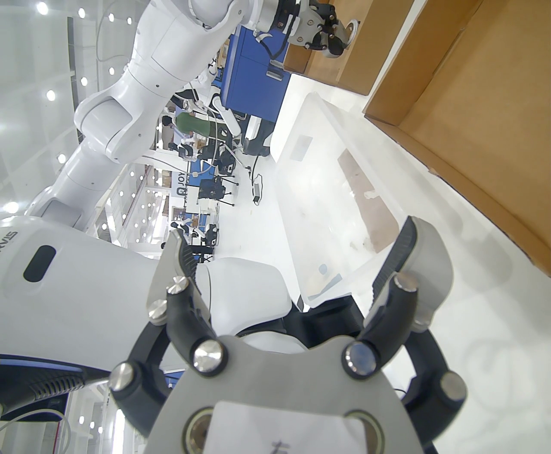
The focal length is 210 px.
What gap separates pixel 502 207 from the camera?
0.187 meters

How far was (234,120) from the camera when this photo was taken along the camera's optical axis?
2288 millimetres

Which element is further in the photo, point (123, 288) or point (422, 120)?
point (123, 288)

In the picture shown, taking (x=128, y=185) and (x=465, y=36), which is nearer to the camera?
(x=465, y=36)

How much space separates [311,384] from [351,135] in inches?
10.69

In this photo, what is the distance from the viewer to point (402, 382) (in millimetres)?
253

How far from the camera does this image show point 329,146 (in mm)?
436

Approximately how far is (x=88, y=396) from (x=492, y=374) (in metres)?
5.341

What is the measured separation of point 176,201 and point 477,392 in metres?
5.308

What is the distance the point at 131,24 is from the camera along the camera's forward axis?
4530mm

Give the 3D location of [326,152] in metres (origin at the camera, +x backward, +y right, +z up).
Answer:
(-0.440, 0.093, 0.138)

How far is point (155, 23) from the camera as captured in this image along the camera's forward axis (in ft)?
0.882

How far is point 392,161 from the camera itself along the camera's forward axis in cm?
30.2

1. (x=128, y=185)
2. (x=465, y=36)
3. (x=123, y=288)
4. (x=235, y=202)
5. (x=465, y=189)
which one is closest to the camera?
(x=465, y=189)

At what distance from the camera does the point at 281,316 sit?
473 mm

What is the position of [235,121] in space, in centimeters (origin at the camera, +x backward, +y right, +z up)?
(-229.1, -53.9, 109.1)

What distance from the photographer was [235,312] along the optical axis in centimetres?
41.3

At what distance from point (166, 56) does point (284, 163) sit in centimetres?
26.5

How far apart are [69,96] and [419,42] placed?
6.315m

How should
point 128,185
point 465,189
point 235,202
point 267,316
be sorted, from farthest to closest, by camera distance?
point 128,185 > point 235,202 > point 267,316 > point 465,189

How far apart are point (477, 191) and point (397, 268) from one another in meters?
0.188

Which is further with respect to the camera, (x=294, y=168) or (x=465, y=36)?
(x=294, y=168)

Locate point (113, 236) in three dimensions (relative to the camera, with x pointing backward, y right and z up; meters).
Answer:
(-4.632, -4.042, -0.441)
